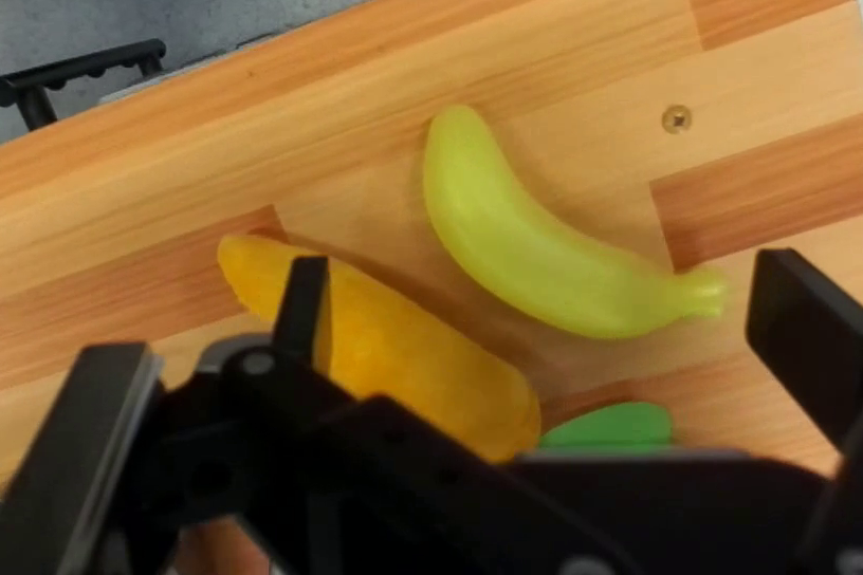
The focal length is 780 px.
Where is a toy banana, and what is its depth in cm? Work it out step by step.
Position in the image: (579, 282)
Edge pixels: (423, 162), (666, 323)
Apparent size = √((666 - 423)² + (323 - 162)²) = 291 px
Actual size ≈ 8.5 cm
Distance = focal length · actual size / apparent size = 780 · 8.5 / 291 = 22.8 cm
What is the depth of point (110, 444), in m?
0.094
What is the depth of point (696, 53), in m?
0.217
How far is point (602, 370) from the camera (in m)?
0.242
